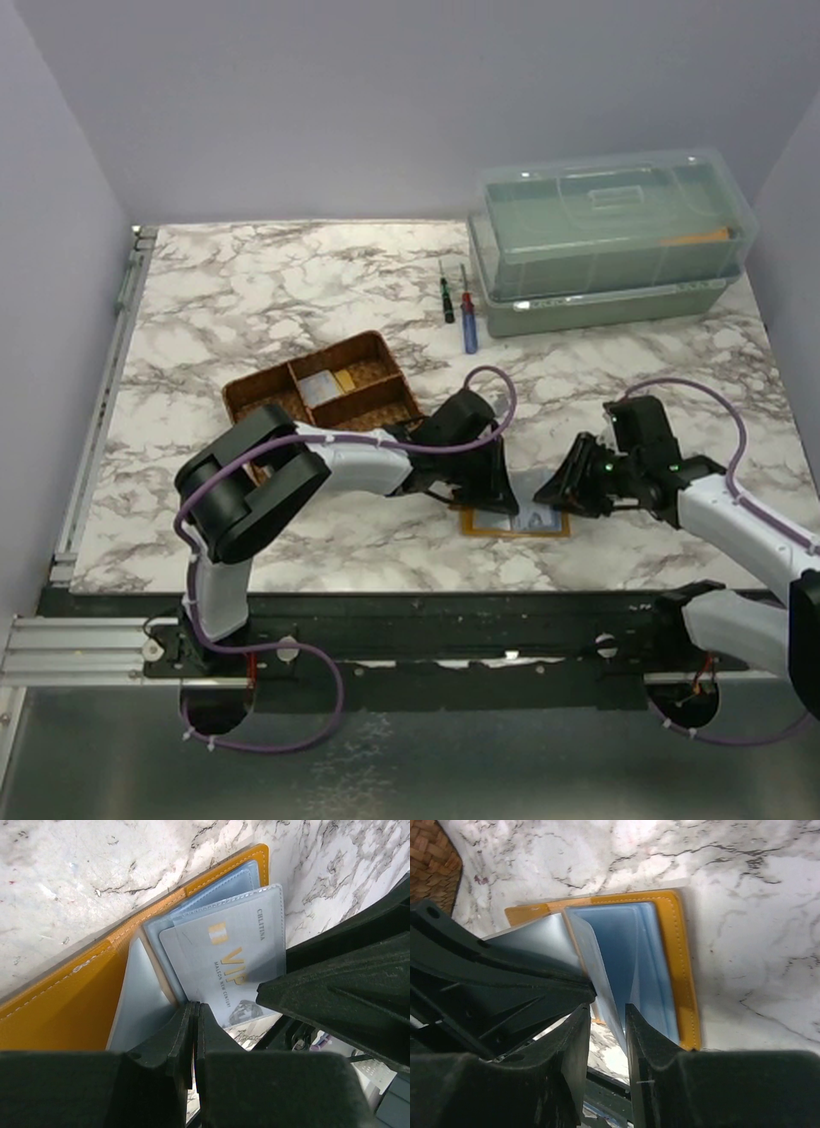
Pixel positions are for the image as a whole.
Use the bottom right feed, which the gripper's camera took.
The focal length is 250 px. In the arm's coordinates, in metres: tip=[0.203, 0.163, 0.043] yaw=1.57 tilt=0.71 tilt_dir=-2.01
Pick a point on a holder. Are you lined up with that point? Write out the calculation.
Holder: pixel (682, 967)
Going straight down, the gripper lands at: (625, 993)
Error right in the picture ≈ 0.033 m
Error up in the picture ≈ 0.029 m
Picture right, in the arm's axes = (cos(yaw), sin(yaw)) = (cos(1.57), sin(1.57)) = (0.001, 1.000)
Picture up, in the arm's axes = (-sin(yaw), cos(yaw)) = (-1.000, 0.001)
Move = error right × picture right + error up × picture up = 0.033 × (0.001, 1.000) + 0.029 × (-1.000, 0.001) = (-0.029, 0.033) m
Goal = tip + move = (0.203, 0.163) + (-0.029, 0.033) = (0.174, 0.196) m
Distance to move = √((-0.029)² + 0.033²) = 0.044 m
Lined up (within 0.02 m)? 0.044 ≥ 0.02, so no
